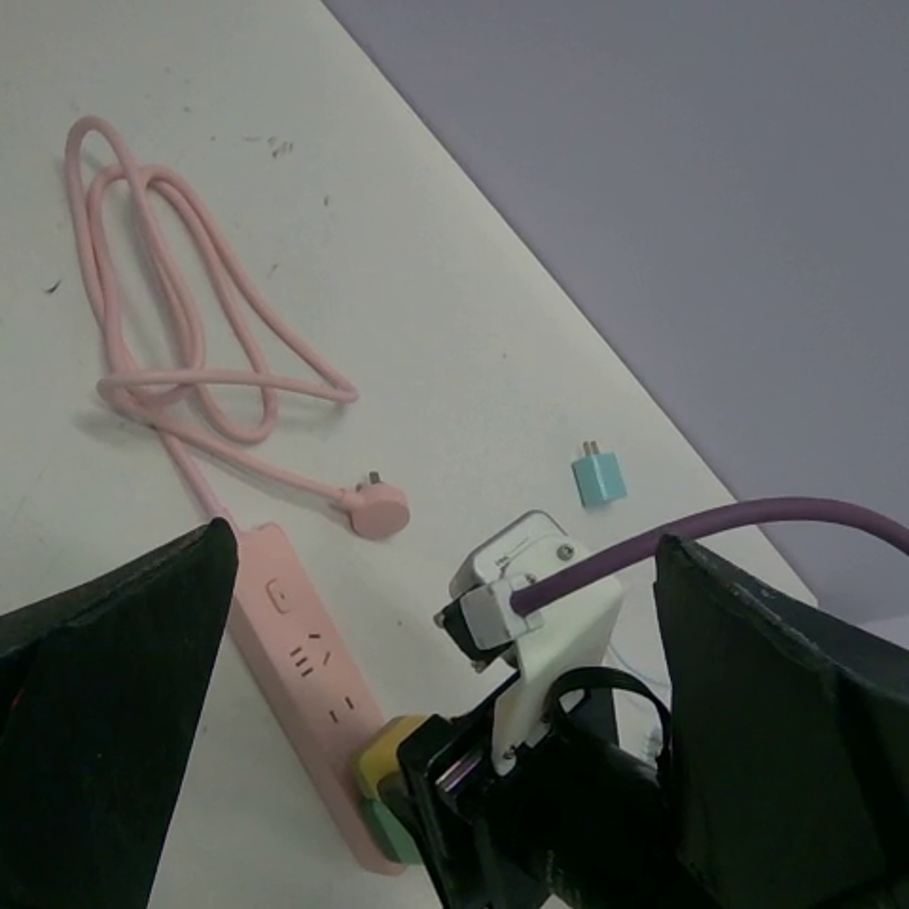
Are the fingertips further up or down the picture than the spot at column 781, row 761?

Up.

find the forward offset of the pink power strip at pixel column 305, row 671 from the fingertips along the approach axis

8.1 cm.

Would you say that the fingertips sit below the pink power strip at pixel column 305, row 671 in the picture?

No.

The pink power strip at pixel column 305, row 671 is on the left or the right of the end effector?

Left.

